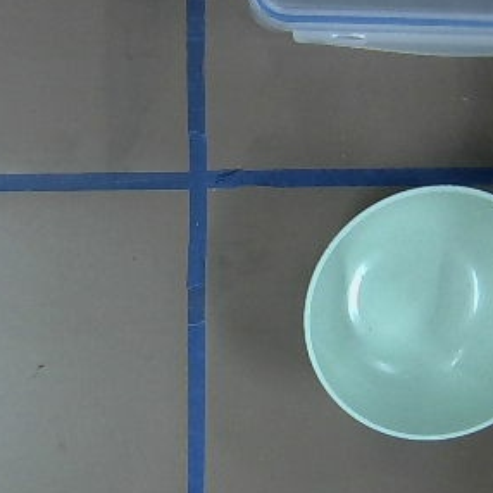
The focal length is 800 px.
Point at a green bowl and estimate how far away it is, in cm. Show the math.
Position in the image: (435, 307)
Endpoints: (435, 187), (435, 438)
Apparent span = 438 − 187 = 251 px
Actual span ≈ 13.4 cm
Depth = focal length × actual span ÷ apparent span = 800 × 13.4 ÷ 251 = 42.7 cm
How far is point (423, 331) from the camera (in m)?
0.463
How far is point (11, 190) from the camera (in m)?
0.456
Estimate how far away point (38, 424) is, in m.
0.485
